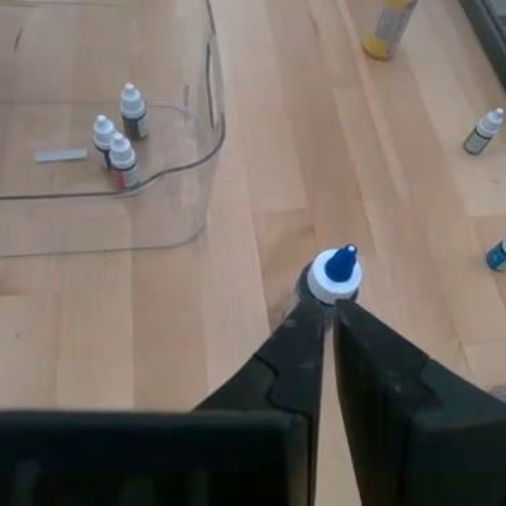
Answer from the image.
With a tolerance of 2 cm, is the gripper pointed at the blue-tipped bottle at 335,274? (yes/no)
no

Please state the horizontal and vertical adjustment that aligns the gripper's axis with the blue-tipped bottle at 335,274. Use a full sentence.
The sideways and vertical offset from the gripper's axis to the blue-tipped bottle at 335,274 is 16 mm to the right and 38 mm down.

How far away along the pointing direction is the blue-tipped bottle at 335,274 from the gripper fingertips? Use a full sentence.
Measured along the approach axis, the fingertips are short of the blue-tipped bottle at 335,274 by 123 mm.

